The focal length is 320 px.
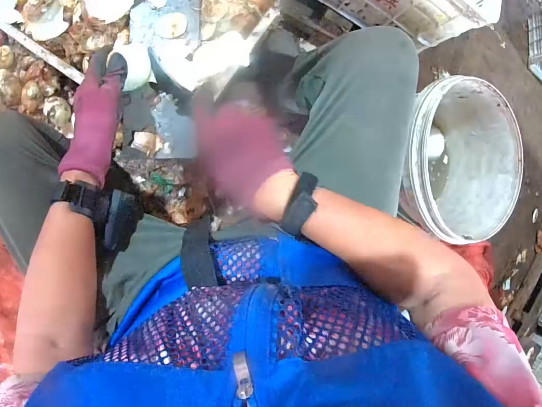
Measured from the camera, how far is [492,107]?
52.3 cm

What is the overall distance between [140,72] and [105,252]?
25.4 centimetres

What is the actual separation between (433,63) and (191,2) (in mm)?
765

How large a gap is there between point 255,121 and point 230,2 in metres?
0.327

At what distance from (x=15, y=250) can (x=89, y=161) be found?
0.478 feet

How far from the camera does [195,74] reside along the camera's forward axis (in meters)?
0.415

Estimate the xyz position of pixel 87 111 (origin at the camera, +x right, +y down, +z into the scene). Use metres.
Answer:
(-0.201, -0.098, 0.299)

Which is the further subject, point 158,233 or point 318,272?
point 158,233

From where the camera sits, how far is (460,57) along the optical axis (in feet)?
2.738

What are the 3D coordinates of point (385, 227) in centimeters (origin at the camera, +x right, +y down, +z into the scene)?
(11.3, 2.4, 30.1)

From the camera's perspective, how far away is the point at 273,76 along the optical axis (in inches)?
27.96

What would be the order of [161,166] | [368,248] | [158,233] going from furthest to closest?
[161,166]
[158,233]
[368,248]

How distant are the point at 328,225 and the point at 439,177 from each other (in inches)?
22.76

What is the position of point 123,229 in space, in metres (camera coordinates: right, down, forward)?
(-0.173, 0.033, 0.348)

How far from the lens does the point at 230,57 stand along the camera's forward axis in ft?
1.436

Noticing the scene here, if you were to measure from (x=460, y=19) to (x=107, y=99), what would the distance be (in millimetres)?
573

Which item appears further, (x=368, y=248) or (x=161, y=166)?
(x=161, y=166)

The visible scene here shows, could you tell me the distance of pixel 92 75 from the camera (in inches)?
12.75

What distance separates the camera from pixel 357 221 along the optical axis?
0.305 meters

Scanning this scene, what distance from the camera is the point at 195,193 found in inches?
29.05

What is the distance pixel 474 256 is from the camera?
2.771 feet

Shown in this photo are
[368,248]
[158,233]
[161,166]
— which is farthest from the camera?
[161,166]
